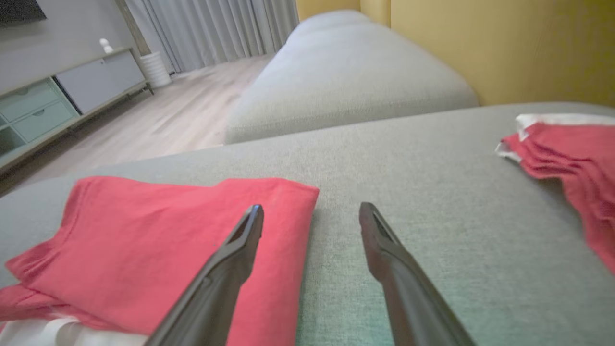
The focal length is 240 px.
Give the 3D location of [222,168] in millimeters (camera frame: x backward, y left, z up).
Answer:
(-286, 104, 29)

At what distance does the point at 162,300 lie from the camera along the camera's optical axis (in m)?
0.13

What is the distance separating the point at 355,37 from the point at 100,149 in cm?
178.5

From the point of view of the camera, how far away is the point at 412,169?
0.22 meters

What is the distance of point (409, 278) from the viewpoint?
0.07 meters

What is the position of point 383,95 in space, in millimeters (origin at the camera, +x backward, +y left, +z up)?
(-463, -148, 190)

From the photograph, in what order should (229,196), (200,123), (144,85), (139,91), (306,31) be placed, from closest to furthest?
(229,196) → (306,31) → (200,123) → (144,85) → (139,91)

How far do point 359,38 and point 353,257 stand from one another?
89.8 centimetres

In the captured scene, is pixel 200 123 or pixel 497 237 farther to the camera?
pixel 200 123

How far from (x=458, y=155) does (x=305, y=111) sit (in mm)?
330

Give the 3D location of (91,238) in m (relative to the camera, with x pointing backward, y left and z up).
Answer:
(-0.167, 0.158, -0.033)

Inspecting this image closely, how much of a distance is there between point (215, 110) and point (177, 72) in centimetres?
243.3

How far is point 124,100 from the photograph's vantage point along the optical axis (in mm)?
2608

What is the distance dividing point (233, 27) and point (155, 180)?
3603 mm

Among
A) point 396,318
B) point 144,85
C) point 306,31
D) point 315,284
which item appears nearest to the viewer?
point 396,318

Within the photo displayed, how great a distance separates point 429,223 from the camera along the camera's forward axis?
167 mm

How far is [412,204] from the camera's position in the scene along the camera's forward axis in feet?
0.60

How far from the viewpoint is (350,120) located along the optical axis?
1.540ft

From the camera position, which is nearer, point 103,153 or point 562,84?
point 562,84

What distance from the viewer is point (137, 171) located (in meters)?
0.35

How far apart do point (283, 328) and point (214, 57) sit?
13.064ft

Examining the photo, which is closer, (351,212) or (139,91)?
(351,212)

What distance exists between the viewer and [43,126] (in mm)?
1559
